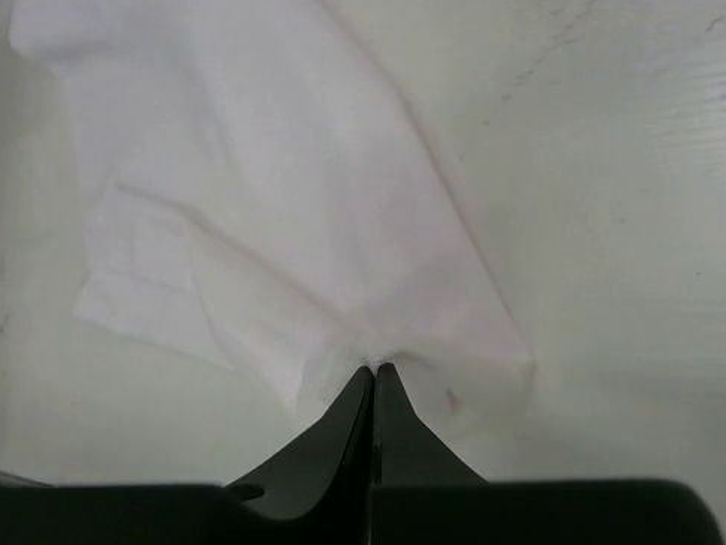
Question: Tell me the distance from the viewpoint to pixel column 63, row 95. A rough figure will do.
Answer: About 41 cm.

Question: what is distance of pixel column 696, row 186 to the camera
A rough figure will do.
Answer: About 19 cm.

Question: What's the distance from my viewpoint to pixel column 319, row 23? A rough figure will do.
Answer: About 28 cm.

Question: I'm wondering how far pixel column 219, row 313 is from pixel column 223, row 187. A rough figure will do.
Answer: About 7 cm.

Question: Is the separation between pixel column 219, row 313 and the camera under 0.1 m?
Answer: Nope.

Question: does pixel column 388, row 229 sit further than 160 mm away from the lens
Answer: Yep.

